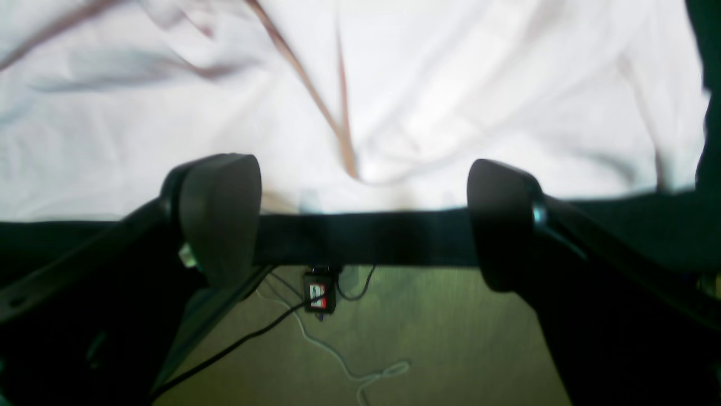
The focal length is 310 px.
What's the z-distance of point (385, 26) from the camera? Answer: 14 centimetres.
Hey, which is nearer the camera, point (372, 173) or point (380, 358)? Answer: Point (372, 173).
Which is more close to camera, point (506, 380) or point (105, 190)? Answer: Point (105, 190).
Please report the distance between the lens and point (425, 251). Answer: 21 centimetres.
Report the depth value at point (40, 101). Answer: 21 centimetres.
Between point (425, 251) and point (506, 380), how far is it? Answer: 100 centimetres.
